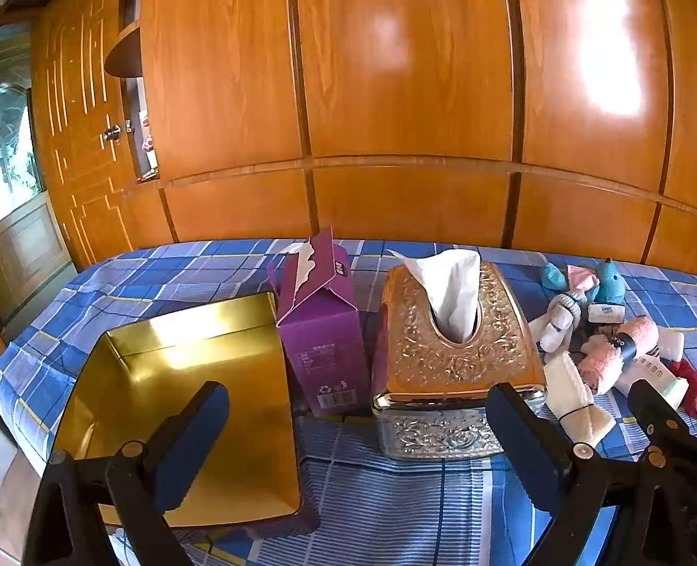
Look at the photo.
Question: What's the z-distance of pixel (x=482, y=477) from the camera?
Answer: 196 millimetres.

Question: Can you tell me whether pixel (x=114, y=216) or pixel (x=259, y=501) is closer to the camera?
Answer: Pixel (x=259, y=501).

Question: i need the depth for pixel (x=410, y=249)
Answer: 542 millimetres.

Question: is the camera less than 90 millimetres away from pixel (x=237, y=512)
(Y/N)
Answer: N.

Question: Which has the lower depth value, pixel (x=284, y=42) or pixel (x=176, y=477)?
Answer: Pixel (x=176, y=477).

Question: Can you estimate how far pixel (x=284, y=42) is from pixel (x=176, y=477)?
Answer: 609 millimetres.

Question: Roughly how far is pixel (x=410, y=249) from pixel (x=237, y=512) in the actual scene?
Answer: 476 millimetres.

